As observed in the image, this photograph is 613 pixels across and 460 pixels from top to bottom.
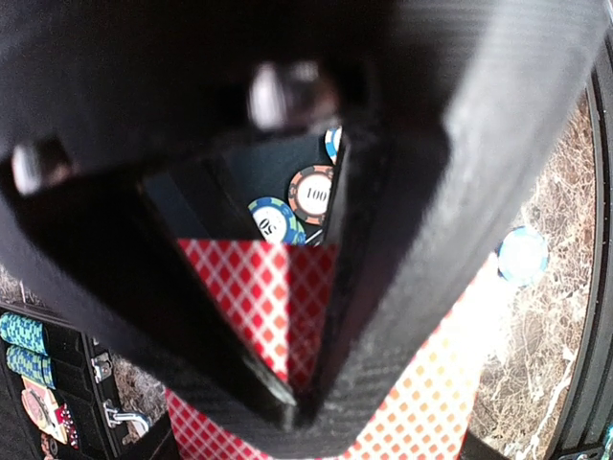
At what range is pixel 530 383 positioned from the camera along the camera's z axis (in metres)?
0.205

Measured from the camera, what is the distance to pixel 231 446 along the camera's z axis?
5.8 cm

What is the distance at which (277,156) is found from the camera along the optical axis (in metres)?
0.238

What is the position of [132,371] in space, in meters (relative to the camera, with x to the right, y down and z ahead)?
(-0.169, 0.143, 0.286)

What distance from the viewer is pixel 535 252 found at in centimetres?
18.1

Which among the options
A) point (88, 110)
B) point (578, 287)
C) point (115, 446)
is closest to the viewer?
point (88, 110)

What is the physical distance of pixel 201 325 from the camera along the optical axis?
4.3 centimetres

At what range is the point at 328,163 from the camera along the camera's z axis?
0.753 feet

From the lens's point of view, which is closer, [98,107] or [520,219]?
[98,107]

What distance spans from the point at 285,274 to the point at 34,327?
1.272 ft

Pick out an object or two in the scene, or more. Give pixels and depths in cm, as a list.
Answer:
- red-backed playing cards (259, 298): 5.3 cm

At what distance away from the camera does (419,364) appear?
5.1 centimetres

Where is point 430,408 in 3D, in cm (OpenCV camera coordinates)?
(2.4, 3.2, 5.0)

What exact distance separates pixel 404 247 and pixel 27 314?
0.424m

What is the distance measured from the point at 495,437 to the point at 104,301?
12.48 inches

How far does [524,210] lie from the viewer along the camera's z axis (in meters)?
0.203

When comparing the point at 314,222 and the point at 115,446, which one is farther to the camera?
the point at 115,446

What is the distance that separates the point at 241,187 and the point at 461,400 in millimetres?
218
